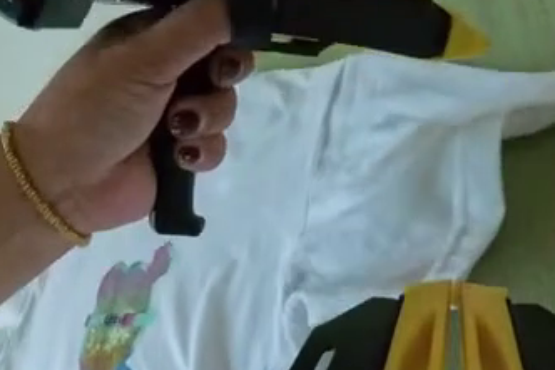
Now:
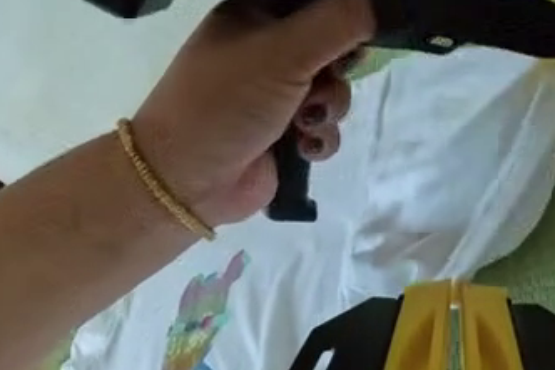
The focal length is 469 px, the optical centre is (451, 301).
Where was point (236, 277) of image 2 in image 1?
[161, 272]
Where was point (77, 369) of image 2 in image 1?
out of view
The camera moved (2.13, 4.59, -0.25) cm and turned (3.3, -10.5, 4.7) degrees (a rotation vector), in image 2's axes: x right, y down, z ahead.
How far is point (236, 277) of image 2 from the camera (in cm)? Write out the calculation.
Same point in image 1: (161, 272)
Lens distortion: too large to triangulate
Depth ≈ 49.7 cm
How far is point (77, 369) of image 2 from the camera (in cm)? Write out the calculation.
Same point in image 1: out of view, so can't triangulate
Depth ≈ 70.9 cm
